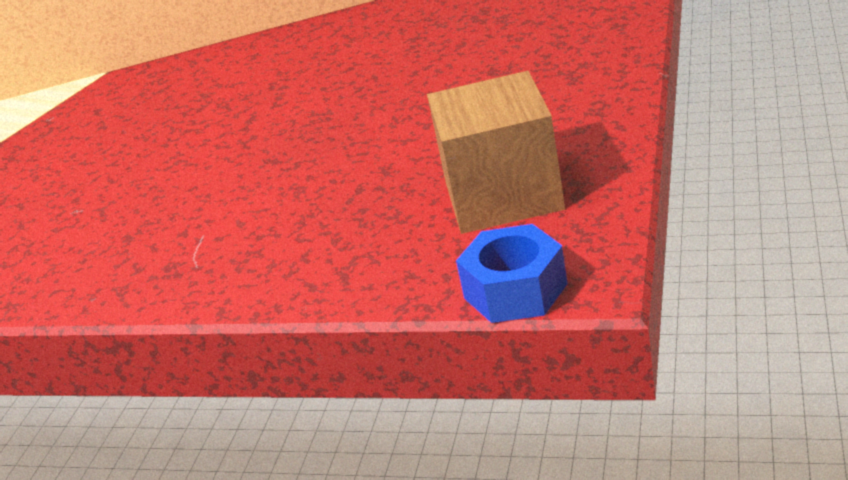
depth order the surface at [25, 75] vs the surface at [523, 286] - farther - the surface at [25, 75]
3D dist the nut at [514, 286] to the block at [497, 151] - 0.051 metres
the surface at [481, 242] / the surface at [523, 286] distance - 0.023 metres
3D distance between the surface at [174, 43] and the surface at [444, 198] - 0.208 metres
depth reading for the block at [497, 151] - 0.326 metres
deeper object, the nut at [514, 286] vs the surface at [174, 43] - the surface at [174, 43]
